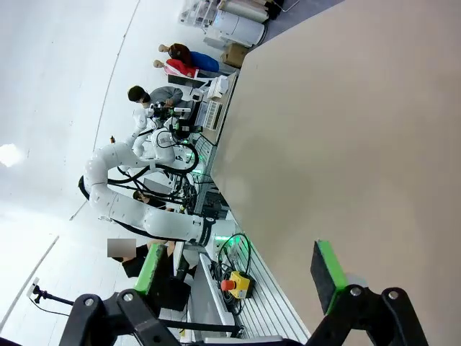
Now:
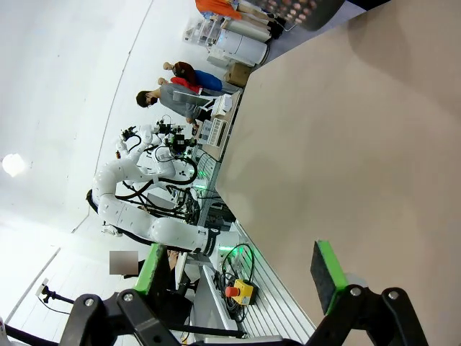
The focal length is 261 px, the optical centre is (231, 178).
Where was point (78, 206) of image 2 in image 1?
[76, 192]
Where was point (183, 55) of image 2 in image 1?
[179, 37]
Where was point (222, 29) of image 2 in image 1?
[218, 10]
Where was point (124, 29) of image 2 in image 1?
[118, 13]
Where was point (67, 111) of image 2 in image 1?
[62, 97]
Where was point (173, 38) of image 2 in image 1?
[168, 20]
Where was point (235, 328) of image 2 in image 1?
[232, 322]
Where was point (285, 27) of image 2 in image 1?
[283, 7]
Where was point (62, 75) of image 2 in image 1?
[56, 61]
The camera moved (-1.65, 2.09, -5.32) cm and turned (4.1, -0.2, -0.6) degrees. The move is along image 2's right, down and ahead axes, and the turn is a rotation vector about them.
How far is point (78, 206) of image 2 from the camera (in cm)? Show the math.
Same point in image 1: (76, 192)
Lens distortion: too large to triangulate
Depth ≈ 436.6 cm
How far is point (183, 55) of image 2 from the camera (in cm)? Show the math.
Same point in image 1: (179, 37)
Lens distortion: too large to triangulate
Depth ≈ 424.0 cm
